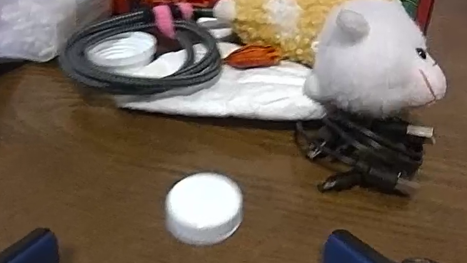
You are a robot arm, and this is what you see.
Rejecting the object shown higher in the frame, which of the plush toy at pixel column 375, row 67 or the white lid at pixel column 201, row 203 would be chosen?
the white lid

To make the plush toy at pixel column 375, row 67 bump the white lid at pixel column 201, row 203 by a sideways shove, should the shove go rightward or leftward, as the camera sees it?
leftward

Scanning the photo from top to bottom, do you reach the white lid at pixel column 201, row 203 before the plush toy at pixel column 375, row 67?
no

